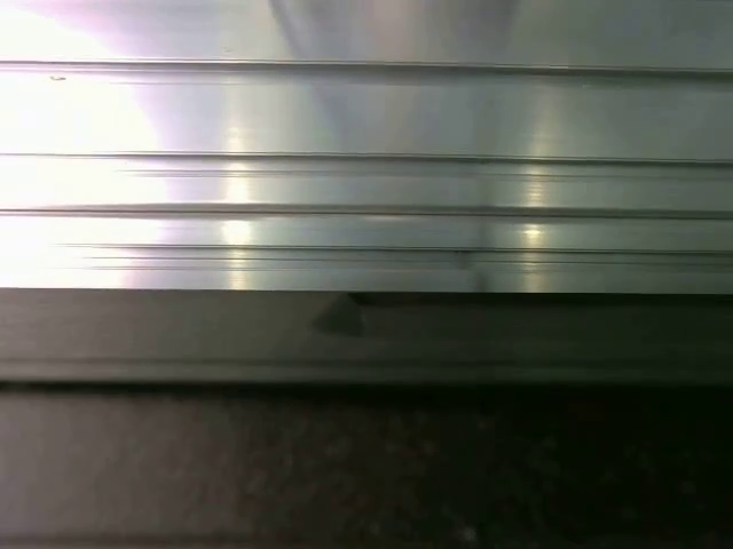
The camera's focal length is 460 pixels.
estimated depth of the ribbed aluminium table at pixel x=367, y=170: 0.21 metres.
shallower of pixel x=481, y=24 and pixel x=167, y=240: Pixel x=481, y=24.
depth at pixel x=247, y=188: 0.22 metres.
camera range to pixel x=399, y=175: 0.21 metres.
